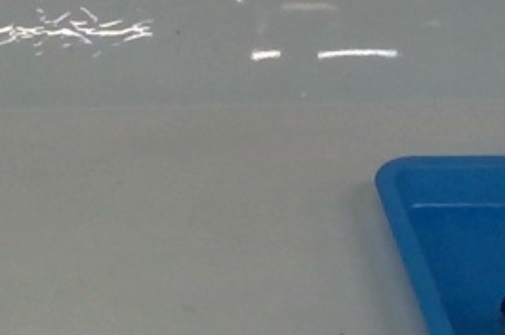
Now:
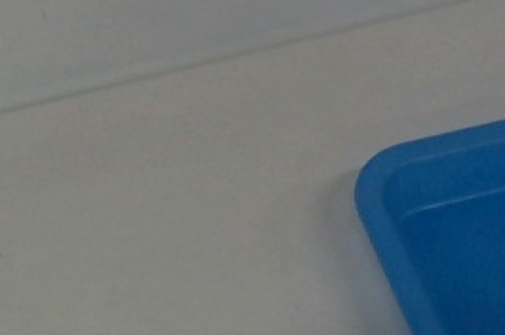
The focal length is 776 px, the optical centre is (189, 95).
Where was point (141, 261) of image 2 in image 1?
[217, 205]
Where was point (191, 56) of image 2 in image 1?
[274, 103]
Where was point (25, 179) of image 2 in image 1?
[142, 151]
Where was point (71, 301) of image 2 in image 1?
[163, 218]
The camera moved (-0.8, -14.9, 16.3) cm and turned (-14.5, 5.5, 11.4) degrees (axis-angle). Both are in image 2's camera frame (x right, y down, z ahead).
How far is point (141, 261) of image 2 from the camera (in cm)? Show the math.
In image 1: (217, 205)
Lens distortion: small
Without the rotation = (217, 205) rotated by (14.5, -5.5, -11.4) degrees = (144, 8)
Parallax in y = 8 - 261 = -253 px
Pixels from centre = 8 - 95 = -87 px
Depth = (focal length * move down - pixels from centre * move ahead) / parallax = (776 * (-14.9) - (-87) * 16.3) / (-253) = (-11562.4 - (-1418.1)) / (-253) = -10144.3 / (-253) = 40.1 cm
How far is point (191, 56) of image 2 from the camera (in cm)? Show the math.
In image 1: (274, 103)
Lens distortion: small
Without the rotation = (274, 103) rotated by (14.5, -5.5, -11.4) degrees = (181, -106)
Parallax in y = -106 - 56 = -162 px
Pixels from centre = -106 - 95 = -201 px
Depth = (focal length * move down - pixels from centre * move ahead) / parallax = (776 * (-14.9) - (-201) * 16.3) / (-162) = (-11562.4 - (-3276.3)) / (-162) = -8286.1 / (-162) = 51.1 cm
